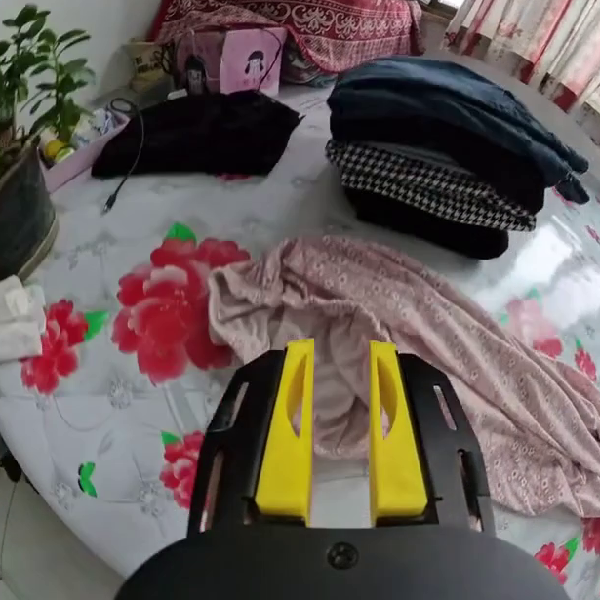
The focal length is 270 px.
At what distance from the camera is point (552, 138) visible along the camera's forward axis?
24.0cm

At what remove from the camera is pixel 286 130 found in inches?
22.42

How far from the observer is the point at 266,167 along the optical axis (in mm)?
512

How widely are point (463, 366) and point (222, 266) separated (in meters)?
0.37

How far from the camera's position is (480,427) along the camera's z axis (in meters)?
0.29

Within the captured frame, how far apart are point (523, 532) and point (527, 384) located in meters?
0.23

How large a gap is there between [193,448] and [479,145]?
501 mm

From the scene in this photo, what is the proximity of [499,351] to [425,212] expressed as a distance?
0.807ft

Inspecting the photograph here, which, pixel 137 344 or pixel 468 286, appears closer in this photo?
pixel 137 344

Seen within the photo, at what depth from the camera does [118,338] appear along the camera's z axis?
1.091 ft

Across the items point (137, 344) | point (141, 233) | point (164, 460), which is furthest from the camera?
point (141, 233)

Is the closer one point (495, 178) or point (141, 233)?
point (495, 178)

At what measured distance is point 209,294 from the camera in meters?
0.37

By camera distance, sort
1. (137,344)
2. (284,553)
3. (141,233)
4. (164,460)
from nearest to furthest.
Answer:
(284,553)
(164,460)
(137,344)
(141,233)

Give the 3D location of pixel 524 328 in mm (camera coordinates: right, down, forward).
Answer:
(414, 39, 397)

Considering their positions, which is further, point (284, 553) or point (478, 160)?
point (478, 160)

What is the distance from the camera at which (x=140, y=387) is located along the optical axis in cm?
30.2

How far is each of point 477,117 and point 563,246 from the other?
660 mm

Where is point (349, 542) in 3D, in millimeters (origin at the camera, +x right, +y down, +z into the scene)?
(8, 49, 41)

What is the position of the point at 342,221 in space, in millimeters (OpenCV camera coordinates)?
(72, -137, 469)

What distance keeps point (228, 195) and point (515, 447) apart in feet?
2.07

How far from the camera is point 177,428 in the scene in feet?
0.92

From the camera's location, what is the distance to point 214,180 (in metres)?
0.50
